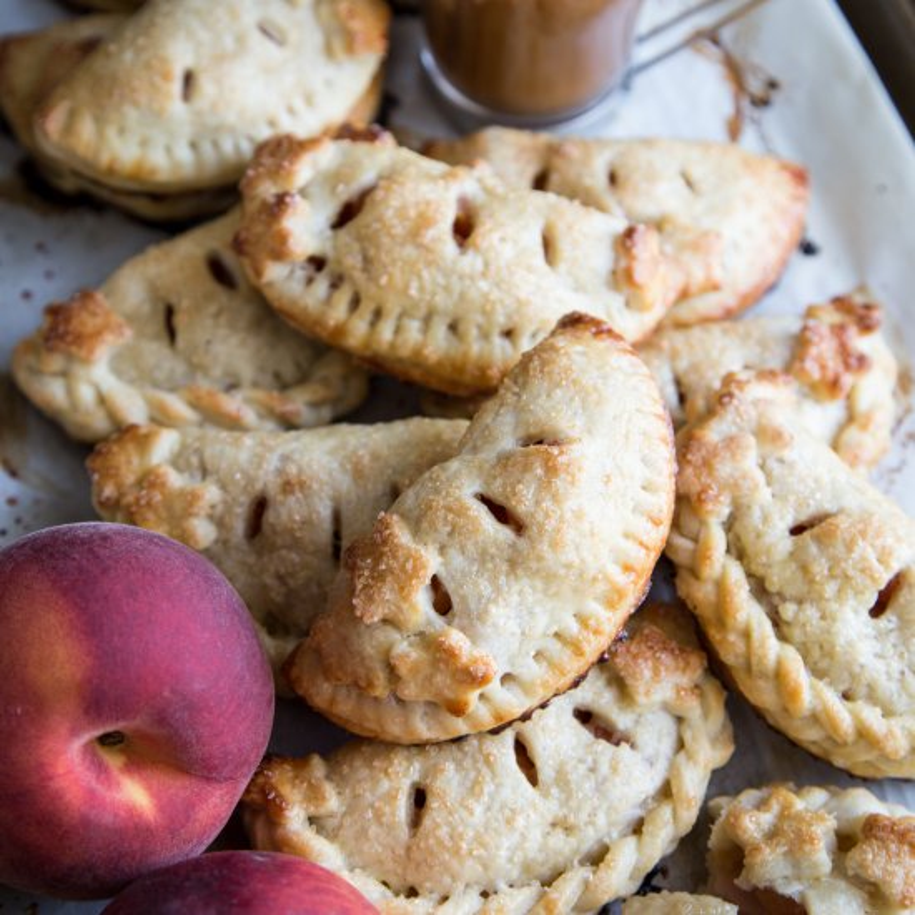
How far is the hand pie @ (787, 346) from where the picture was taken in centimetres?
54.6
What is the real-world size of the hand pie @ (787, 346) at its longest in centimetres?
12.2
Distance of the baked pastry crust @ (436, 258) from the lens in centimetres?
51.8
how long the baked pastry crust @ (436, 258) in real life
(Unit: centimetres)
10.8
